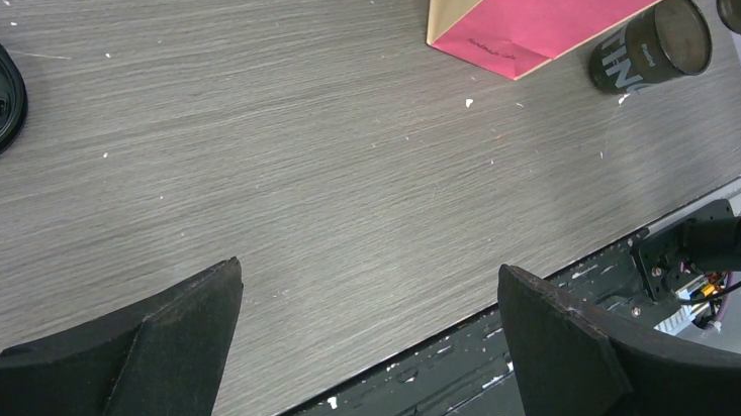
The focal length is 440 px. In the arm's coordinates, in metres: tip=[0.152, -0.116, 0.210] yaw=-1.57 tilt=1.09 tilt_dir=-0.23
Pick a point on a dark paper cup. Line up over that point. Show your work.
Dark paper cup: at (657, 49)
Going straight down, the gripper lands at: (265, 282)
Gap right in the image: about 0.346 m
Gap up in the image: about 0.224 m
Image right, in the arm's axes = (cos(yaw), sin(yaw)) = (cos(-1.57), sin(-1.57)) = (0.001, -1.000)
Image up, in the arm's axes = (-sin(yaw), cos(yaw)) = (1.000, 0.001)
Move = gap right * image right + gap up * image up = 0.346 * (0.001, -1.000) + 0.224 * (1.000, 0.001) = (0.224, -0.346) m
Goal = tip + move = (0.152, -0.116) + (0.224, -0.346) = (0.376, -0.462) m
Distance to move = sqrt(0.224^2 + (-0.346)^2) = 0.412 m
Lined up already (within 0.02 m)? 0.412 >= 0.02, so no
